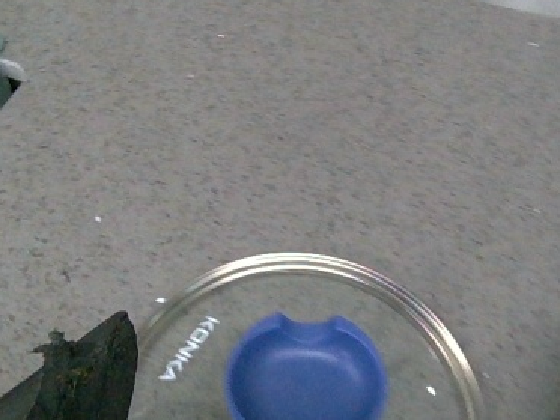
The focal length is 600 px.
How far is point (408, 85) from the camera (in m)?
0.41
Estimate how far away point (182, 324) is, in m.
0.29
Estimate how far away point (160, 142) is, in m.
0.36
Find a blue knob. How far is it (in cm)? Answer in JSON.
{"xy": [306, 384], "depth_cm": 23.1}
